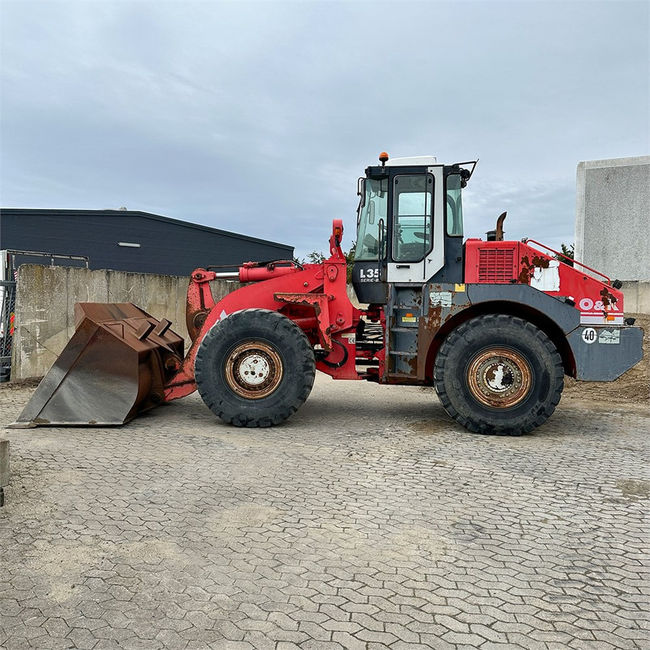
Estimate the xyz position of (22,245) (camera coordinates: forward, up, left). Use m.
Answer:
(25.86, 3.47, 13.20)

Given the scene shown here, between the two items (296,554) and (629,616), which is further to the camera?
(296,554)

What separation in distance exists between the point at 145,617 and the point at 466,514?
7.46ft

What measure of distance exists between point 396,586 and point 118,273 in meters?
9.73

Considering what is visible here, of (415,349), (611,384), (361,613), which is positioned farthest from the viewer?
(611,384)

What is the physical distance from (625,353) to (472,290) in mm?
1765

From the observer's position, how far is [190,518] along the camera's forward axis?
393 cm

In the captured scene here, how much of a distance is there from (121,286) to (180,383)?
4943mm

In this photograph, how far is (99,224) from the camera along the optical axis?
27875 millimetres

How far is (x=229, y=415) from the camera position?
6.76 metres

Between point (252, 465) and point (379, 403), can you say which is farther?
point (379, 403)

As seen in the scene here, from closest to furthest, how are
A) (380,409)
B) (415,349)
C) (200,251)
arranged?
(415,349) < (380,409) < (200,251)

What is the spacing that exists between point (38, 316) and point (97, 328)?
12.2 ft

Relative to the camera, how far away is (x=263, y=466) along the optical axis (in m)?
5.19

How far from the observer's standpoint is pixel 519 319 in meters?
6.50

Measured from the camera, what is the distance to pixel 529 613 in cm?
281

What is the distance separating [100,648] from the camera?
8.17 feet

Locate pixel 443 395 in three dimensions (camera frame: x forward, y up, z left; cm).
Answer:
(661, -78, -133)

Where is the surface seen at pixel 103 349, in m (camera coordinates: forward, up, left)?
(6.67, -0.28, 2.50)

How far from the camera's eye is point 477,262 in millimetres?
6871

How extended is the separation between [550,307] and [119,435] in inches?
193

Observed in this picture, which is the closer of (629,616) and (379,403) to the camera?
(629,616)

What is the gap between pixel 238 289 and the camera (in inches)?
289
